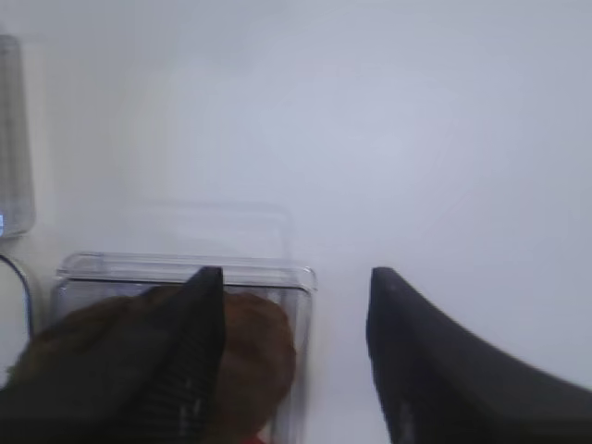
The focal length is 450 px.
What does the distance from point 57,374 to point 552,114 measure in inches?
12.01

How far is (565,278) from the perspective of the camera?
0.285 meters

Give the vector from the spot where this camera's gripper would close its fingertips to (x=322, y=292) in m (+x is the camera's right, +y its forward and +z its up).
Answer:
(0.015, 0.160, -0.028)

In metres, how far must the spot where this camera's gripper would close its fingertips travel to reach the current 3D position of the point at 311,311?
0.165

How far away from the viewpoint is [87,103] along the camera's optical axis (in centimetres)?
28.1

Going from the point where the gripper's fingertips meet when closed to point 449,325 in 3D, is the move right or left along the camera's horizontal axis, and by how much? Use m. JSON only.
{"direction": "right", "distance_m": 0.029}

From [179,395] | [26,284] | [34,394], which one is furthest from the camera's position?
[26,284]

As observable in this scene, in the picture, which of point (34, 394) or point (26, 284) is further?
point (26, 284)

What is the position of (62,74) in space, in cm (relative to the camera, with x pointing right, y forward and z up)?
(-14.6, 28.1, 8.3)

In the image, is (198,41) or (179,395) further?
(198,41)

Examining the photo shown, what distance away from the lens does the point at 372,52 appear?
0.285m

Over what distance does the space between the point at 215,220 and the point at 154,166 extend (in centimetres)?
5.0

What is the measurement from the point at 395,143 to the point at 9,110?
234 mm

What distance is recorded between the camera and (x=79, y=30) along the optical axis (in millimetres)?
282

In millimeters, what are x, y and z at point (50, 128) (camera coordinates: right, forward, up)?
(-153, 281, 49)

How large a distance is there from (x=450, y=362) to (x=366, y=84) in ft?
0.775

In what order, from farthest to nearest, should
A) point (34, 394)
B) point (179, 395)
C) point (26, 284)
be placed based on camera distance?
point (26, 284), point (179, 395), point (34, 394)

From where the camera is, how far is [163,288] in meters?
0.279

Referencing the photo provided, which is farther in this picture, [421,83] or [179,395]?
[421,83]

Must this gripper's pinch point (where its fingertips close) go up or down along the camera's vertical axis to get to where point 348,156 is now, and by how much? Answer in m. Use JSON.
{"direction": "up", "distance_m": 0.057}

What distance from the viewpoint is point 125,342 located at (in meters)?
0.079

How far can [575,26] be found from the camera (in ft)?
0.941

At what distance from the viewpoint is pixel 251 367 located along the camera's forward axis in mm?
254

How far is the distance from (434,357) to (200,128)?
23.6 centimetres

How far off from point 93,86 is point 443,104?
21.8 centimetres

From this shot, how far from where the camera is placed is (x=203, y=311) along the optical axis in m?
0.098

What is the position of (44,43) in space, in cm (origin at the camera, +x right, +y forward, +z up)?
(-15.7, 28.1, 10.2)
